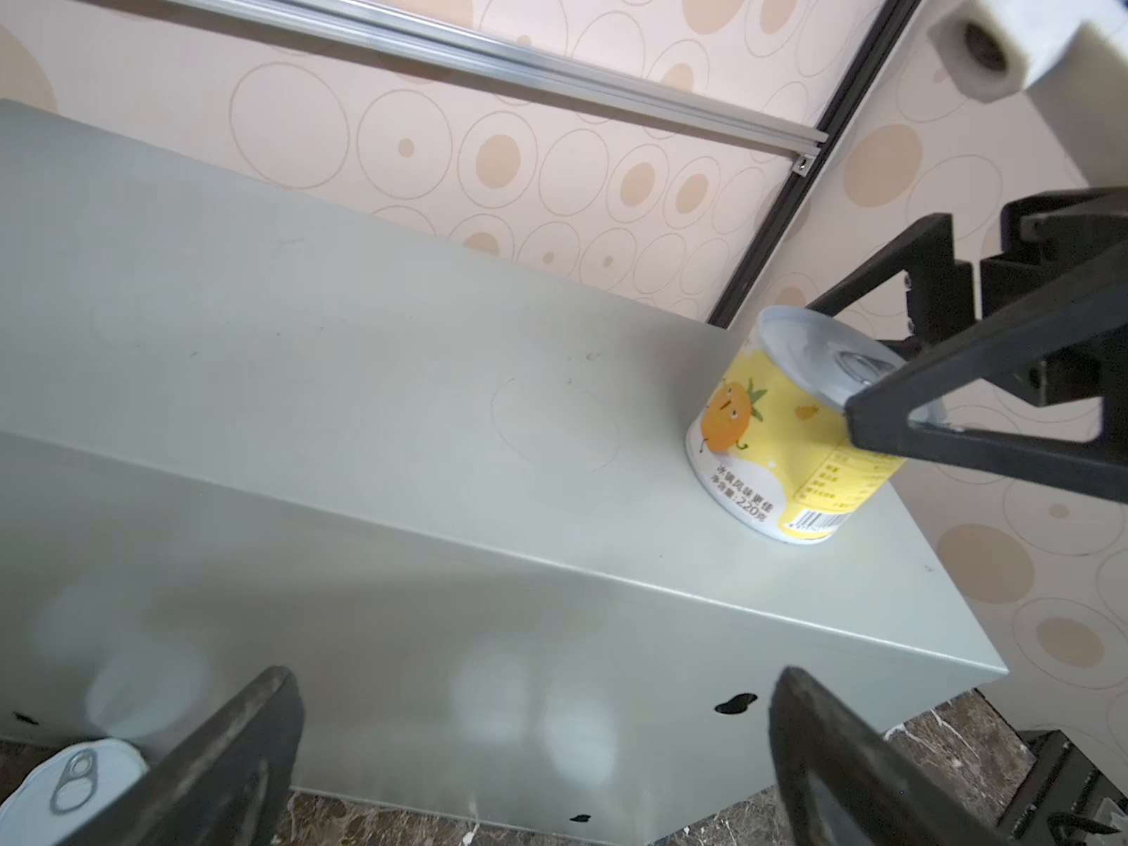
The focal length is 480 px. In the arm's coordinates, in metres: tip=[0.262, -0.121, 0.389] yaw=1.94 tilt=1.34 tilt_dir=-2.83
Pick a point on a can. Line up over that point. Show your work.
Can: pixel (777, 462)
Spot straight below the gripper: (493, 759)
Gap right in the picture ~ 0.099 m
Gap up in the picture ~ 0.088 m
Picture right, in the arm's axes = (cos(yaw), sin(yaw)) = (cos(1.94), sin(1.94)) = (-0.361, 0.933)
Picture up, in the arm's axes = (-sin(yaw), cos(yaw)) = (-0.933, -0.361)
Move = gap right * picture right + gap up * picture up = 0.099 * (-0.361, 0.933) + 0.088 * (-0.933, -0.361) = (-0.118, 0.061) m
Target = tip + move = (0.262, -0.121) + (-0.118, 0.061) = (0.144, -0.060) m
Distance to move = sqrt((-0.118)**2 + 0.061**2) = 0.133 m
Already lined up (within 0.02 m)? 0.133 >= 0.02, so no
